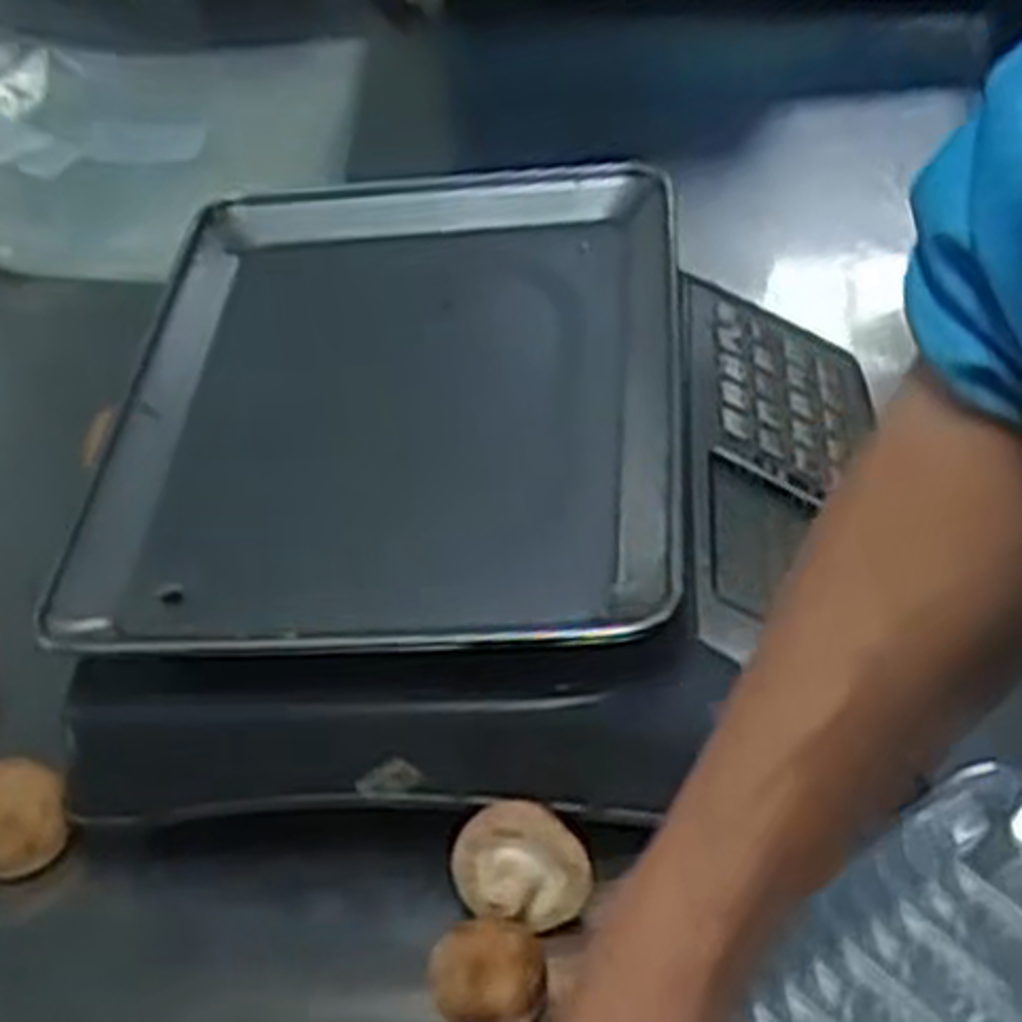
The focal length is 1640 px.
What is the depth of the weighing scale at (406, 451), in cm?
72.4
